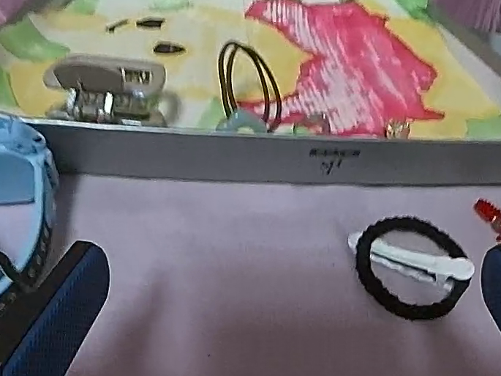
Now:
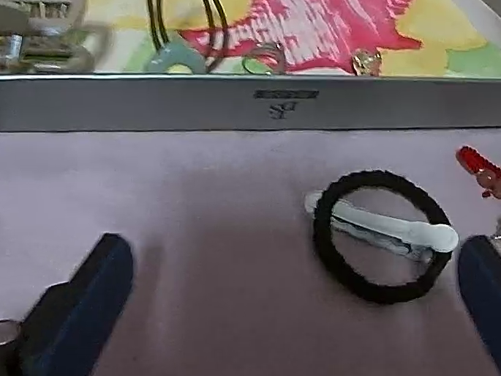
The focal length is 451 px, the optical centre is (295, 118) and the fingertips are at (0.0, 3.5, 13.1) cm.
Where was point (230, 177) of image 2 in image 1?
[285, 220]
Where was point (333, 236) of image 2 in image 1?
[372, 266]
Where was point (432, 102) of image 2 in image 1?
[453, 161]
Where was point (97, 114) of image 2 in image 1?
[176, 164]
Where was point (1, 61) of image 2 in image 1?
[93, 113]
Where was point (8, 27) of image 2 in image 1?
[101, 86]
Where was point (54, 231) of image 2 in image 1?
[134, 259]
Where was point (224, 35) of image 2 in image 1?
[278, 106]
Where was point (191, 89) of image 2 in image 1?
[256, 146]
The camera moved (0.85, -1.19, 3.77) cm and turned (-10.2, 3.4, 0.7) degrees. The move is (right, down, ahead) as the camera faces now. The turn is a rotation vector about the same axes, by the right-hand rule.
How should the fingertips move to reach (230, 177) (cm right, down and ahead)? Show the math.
In image 1: (285, 220)
Lens distortion: small
Without the rotation = (285, 220) rotated by (10.2, -3.4, -0.7) degrees = (259, 138)
Disparity in y = 138 − 177 = -39 px
Pixels from centre = 138 − 118 = 20 px
Depth = (focal length × move down − pixels from centre × move ahead) / disparity = (451 × (-1.19) − 20 × 3.77) / (-39) = (-536.69 − 75.4) / (-39) = -612.09 / (-39) = 15.7 cm
Right of the camera = (x − centre x) × depth / focal length = (230 − 295) × 15.7 / 451 = -2.3 cm
Down from the camera = (y − centre y) × depth / focal length = (177 − 118) × 15.7 / 451 = 2.1 cm
From the fingertips = (right, down, depth) − fingertips = (-2.3, 2.1, 15.7) − (0.0, 3.5, 13.1) = (-2.3, -1.4, 2.6) cm
Between the fingers? no
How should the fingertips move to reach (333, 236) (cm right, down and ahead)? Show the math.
In image 1: (372, 266)
Lens distortion: too large to triangulate
Depth ≈ 15.3 cm
Right of the camera = (x − centre x) × depth / focal length = (333 − 295) × 15.3 / 451 = 1.3 cm
Down from the camera = (y − centre y) × depth / focal length = (236 − 118) × 15.3 / 451 = 4.0 cm
From the fingertips = (right, down, depth) − fingertips = (1.3, 4.0, 15.3) − (0.0, 3.5, 13.1) = (1.3, 0.5, 2.2) cm
Between the fingers? no
